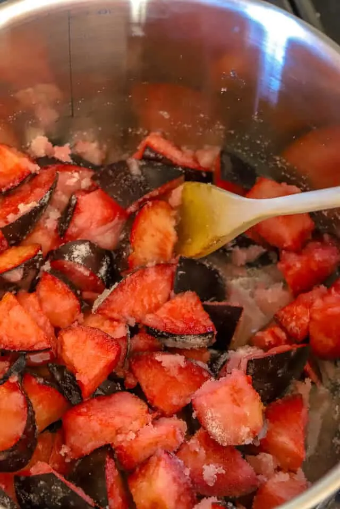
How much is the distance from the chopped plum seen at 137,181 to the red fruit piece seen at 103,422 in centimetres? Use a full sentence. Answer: Measured point to point, the chopped plum seen at 137,181 and the red fruit piece seen at 103,422 are 12.4 centimetres apart.
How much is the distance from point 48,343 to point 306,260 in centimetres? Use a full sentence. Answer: Measured point to point, point 48,343 and point 306,260 are 13.3 centimetres apart.
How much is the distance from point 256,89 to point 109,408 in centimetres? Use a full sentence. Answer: Measured point to point, point 256,89 and point 109,408 are 17.0 centimetres apart.
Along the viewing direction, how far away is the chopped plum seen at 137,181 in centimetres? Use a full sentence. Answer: The z-distance from the camera to the chopped plum seen at 137,181 is 40.7 centimetres.
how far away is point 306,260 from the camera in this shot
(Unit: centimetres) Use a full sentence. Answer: Along the camera's viewing axis, point 306,260 is 40.1 centimetres out.
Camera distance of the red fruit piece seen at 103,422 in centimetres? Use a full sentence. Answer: The red fruit piece seen at 103,422 is at a depth of 34.7 centimetres.
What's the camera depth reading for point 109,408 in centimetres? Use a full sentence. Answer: The estimated depth of point 109,408 from the camera is 35.2 centimetres.
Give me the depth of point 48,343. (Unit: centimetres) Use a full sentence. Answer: In camera coordinates, point 48,343 has a depth of 36.3 centimetres.
